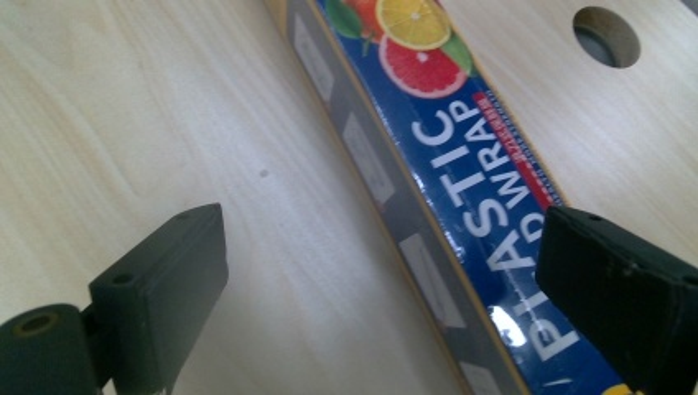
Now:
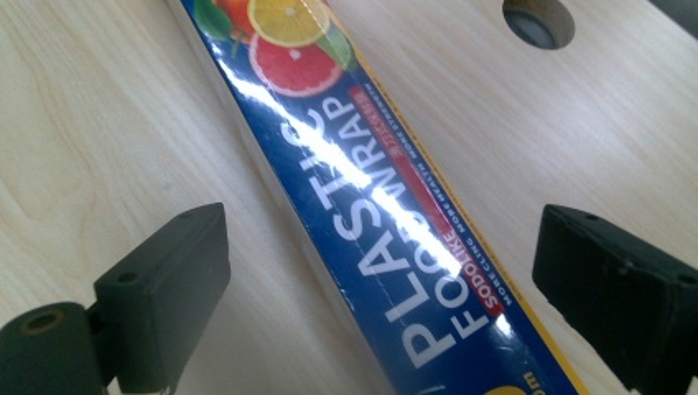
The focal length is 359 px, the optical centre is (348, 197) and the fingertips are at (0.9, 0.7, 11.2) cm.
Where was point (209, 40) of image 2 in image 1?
[341, 37]
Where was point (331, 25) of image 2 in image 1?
[452, 32]
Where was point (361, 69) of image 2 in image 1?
[480, 76]
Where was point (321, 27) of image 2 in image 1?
[445, 33]
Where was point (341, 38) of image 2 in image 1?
[461, 45]
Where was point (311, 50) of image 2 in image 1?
[437, 54]
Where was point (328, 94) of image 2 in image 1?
[455, 97]
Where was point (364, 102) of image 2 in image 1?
[488, 108]
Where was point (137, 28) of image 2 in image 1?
[233, 19]
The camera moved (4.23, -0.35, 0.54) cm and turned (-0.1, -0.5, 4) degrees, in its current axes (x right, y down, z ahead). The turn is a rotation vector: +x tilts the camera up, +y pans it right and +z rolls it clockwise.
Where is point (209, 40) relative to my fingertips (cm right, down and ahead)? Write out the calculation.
Match in image 1: (341, 37)
Lens distortion: small
Corrected for the turn = (341, 37) rotated by (0.1, 0.5, -4) degrees = (333, 37)
Shift in x = 333 − 209 = 124 px
Pixels from centre = 333 − 348 = -15 px
Depth = (focal length × move right − pixels from centre × move ahead) ÷ shift = (359 × 4.23 − (-15) × 0.54) ÷ 124 = (1518.57 − (-8.1)) ÷ 124 = 1526.67 ÷ 124 = 12.3 cm
Right of the camera = (x − centre x) × depth ÷ focal length = (209 − 348) × 12.3 ÷ 359 = -4.8 cm
Down from the camera = (y − centre y) × depth ÷ focal length = (40 − 197) × 12.3 ÷ 359 = -5.4 cm
Offset = (right, down, depth) − fingertips = (-4.8, -5.4, 12.3) − (0.9, 0.7, 11.2) = (-5.7, -6.1, 1.1) cm
Would closing now pinch that exact spot? no
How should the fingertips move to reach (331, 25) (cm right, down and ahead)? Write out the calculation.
Match in image 1: (452, 32)
Lens distortion: small
Corrected for the turn = (452, 32) rotated by (0.1, 0.5, -4) degrees = (444, 24)
Shift in x = 444 − 331 = 113 px
Pixels from centre = 444 − 348 = 96 px
Depth = (focal length × move right − pixels from centre × move ahead) ÷ shift = (359 × 4.23 − 96 × 0.54) ÷ 113 = (1518.57 − 51.84) ÷ 113 = 1466.73 ÷ 113 = 13.0 cm
Right of the camera = (x − centre x) × depth ÷ focal length = (331 − 348) × 13.0 ÷ 359 = -0.6 cm
Down from the camera = (y − centre y) × depth ÷ focal length = (25 − 197) × 13.0 ÷ 359 = -6.2 cm
Offset = (right, down, depth) − fingertips = (-0.6, -6.2, 13.0) − (0.9, 0.7, 11.2) = (-1.5, -6.9, 1.8) cm
Would closing now pinch that exact spot? no
